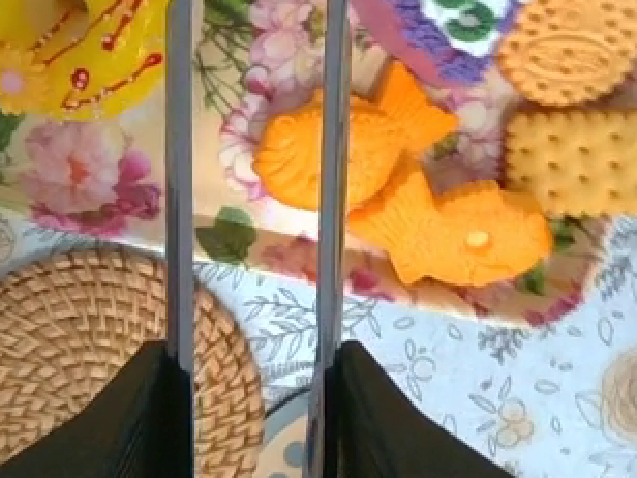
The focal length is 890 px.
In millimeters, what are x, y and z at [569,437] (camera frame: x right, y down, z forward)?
(88, 70, 317)

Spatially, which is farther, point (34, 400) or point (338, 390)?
point (34, 400)

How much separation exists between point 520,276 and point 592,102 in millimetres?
60

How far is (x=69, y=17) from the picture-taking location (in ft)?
0.736

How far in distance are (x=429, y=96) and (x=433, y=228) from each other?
4.3 cm

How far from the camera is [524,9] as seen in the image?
26.5cm

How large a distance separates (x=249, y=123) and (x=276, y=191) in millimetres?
25

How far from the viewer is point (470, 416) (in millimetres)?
308

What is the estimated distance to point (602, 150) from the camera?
10.69 inches

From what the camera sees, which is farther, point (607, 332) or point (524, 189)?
point (607, 332)

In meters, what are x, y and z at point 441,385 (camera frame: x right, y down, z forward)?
(0.041, 0.050, 0.304)

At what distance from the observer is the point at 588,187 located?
0.903 ft

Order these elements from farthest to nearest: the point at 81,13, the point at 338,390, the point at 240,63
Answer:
the point at 240,63 → the point at 81,13 → the point at 338,390

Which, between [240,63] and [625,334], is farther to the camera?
[625,334]

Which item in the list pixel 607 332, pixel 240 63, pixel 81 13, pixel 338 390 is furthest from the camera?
pixel 607 332

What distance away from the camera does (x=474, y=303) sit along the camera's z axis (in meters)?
0.284

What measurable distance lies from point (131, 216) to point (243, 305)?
4.8 cm

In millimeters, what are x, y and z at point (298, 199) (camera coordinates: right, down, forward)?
(-6, -11, 260)

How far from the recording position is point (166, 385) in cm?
12.0

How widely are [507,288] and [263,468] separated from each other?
0.101 meters

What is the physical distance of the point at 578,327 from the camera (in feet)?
1.009

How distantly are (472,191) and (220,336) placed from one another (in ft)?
0.294

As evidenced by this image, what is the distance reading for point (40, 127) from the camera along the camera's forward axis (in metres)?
0.260
